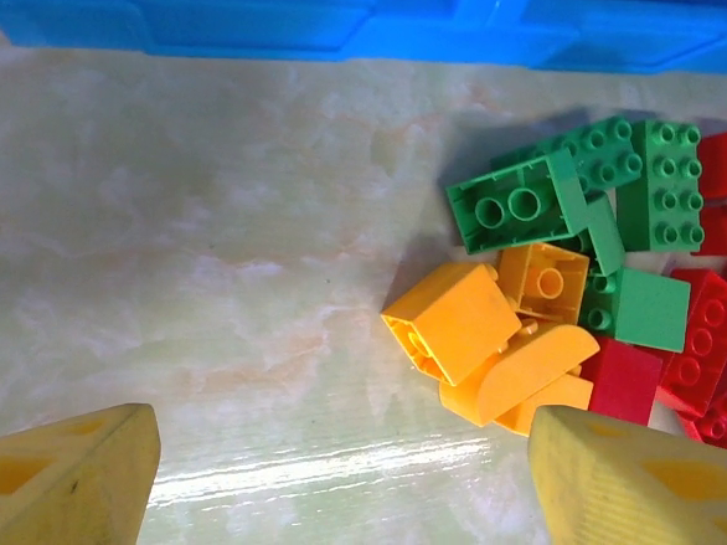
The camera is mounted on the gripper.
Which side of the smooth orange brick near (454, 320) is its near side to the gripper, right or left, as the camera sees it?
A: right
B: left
B

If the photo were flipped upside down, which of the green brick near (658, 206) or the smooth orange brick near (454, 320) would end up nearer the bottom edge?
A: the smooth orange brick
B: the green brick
B

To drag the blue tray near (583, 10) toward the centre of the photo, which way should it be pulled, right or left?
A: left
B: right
A

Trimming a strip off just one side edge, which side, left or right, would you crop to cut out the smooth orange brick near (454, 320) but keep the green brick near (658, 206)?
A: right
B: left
B

